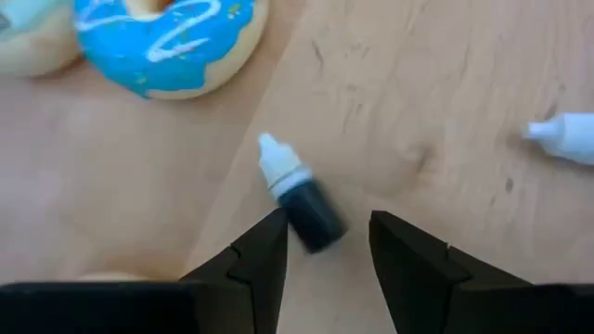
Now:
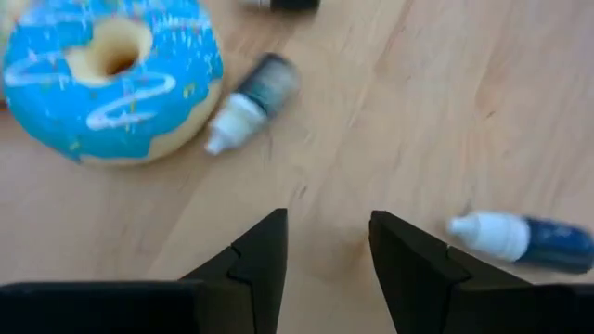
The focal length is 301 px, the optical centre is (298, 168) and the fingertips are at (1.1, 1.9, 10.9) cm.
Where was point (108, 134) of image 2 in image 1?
[167, 66]
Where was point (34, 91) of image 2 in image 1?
[101, 32]
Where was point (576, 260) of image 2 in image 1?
out of view
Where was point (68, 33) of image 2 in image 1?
out of view
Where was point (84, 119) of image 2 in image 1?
[145, 53]
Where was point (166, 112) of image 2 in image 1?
[215, 37]
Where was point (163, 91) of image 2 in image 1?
[210, 15]
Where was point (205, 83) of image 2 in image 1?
[249, 3]
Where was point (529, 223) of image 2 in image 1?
out of view
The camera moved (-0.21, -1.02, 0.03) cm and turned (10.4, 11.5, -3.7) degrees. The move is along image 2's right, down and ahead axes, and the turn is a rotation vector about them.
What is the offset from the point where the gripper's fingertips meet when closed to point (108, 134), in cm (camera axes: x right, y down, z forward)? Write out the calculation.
In image 1: (167, 66)
Lens distortion: small
Corrected for the turn = (167, 66) rotated by (-10.4, -11.5, 3.7) degrees = (102, 106)
Disparity in y = 106 - 134 = -28 px
Pixels from centre = 106 - 168 = -62 px
Depth = (focal length × move down - pixels from centre × move ahead) / disparity = (301 × (-1.02) - (-62) × 0.03) / (-28) = (-307.02 - (-1.86)) / (-28) = -305.16 / (-28) = 10.9 cm
Right of the camera = (x - centre x) × depth / focal length = (108 - 298) × 10.9 / 301 = -6.9 cm
Down from the camera = (y - centre y) × depth / focal length = (134 - 168) × 10.9 / 301 = -1.2 cm
Offset = (right, down, depth) - fingertips = (-6.9, -1.2, 10.9) - (1.1, 1.9, 10.9) = (-8.0, -3.1, 0.0) cm
Between the fingers? no
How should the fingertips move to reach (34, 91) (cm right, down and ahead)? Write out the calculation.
In image 1: (101, 32)
Lens distortion: small
Corrected for the turn = (101, 32) rotated by (-10.4, -11.5, 3.7) degrees = (29, 62)
Disparity in y = 62 - 91 = -29 px
Pixels from centre = 62 - 168 = -106 px
Depth = (focal length × move down - pixels from centre × move ahead) / disparity = (301 × (-1.02) - (-106) × 0.03) / (-29) = (-307.02 - (-3.18)) / (-29) = -303.84 / (-29) = 10.5 cm
Right of the camera = (x - centre x) × depth / focal length = (34 - 298) × 10.5 / 301 = -9.2 cm
Down from the camera = (y - centre y) × depth / focal length = (91 - 168) × 10.5 / 301 = -2.7 cm
Offset = (right, down, depth) - fingertips = (-9.2, -2.7, 10.5) - (1.1, 1.9, 10.9) = (-10.3, -4.6, -0.4) cm
Between the fingers? no
